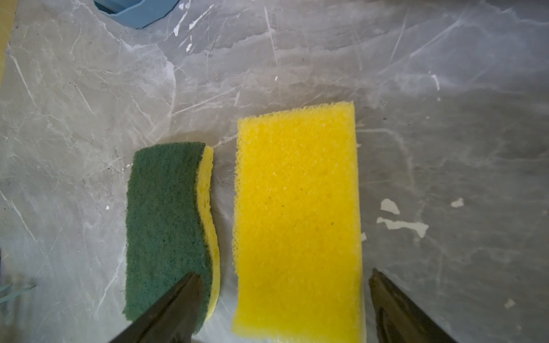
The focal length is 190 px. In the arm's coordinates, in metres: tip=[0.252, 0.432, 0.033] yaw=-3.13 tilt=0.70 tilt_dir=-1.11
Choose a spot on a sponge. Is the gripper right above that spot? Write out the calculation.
Sponge: at (172, 237)
Spot straight below the gripper: (283, 280)
Offset right in the image ~ -0.074 m
Offset up in the image ~ 0.016 m
Image right, in the arm's axes = (cos(yaw), sin(yaw)) = (cos(-3.13), sin(-3.13)) = (-1.000, -0.012)
Image up, in the arm's axes = (-sin(yaw), cos(yaw)) = (0.012, -1.000)
Move = offset right * image right + offset up * image up = -0.074 * (-1.000, -0.012) + 0.016 * (0.012, -1.000) = (0.074, -0.015) m
Target = tip + move = (0.252, 0.432) + (0.074, -0.015) = (0.326, 0.417) m
Distance to move = sqrt(0.074**2 + (-0.015)**2) = 0.076 m
Lined up (within 0.02 m)? 0.076 >= 0.02, so no
